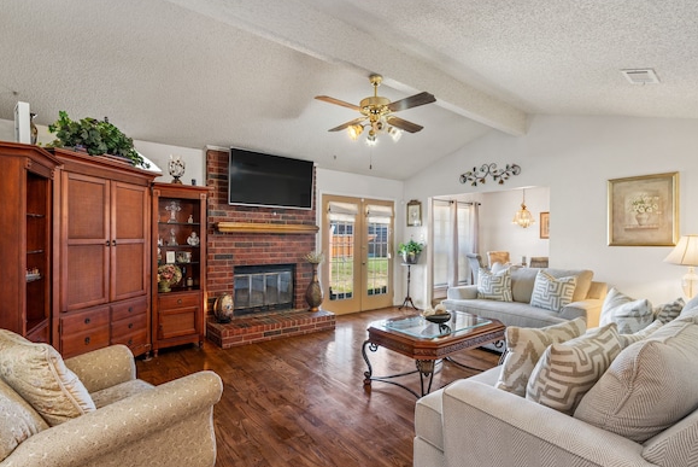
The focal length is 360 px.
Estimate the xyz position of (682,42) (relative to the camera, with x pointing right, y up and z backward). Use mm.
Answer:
(1940, 1104, -2090)

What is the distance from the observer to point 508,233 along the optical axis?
25.3 feet

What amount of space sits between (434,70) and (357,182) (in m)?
2.83

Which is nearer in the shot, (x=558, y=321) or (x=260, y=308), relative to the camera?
(x=558, y=321)

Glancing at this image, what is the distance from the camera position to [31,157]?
7.76 ft

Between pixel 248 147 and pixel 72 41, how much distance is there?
2.12 metres

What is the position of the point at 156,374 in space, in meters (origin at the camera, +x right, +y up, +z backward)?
(-1.78, -1.31, -3.40)

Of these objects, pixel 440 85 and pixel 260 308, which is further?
pixel 260 308

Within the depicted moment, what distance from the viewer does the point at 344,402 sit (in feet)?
9.07

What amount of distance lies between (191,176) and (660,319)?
4647 mm

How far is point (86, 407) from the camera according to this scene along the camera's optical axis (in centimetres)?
145

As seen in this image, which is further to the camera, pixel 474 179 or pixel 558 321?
pixel 474 179

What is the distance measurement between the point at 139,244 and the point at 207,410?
8.38 ft

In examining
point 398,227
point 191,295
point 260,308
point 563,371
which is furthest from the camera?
point 398,227

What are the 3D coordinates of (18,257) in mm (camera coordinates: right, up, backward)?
(-2010, -149, -2275)

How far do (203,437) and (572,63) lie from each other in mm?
3361

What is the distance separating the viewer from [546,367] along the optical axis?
1.38 metres

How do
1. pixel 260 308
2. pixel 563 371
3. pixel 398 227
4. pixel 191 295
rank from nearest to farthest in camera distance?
pixel 563 371 → pixel 191 295 → pixel 260 308 → pixel 398 227

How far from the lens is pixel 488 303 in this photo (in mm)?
4286

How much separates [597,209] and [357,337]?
127 inches

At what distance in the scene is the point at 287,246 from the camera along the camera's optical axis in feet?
17.3

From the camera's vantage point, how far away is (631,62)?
97.7 inches

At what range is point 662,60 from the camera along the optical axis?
2.37 m
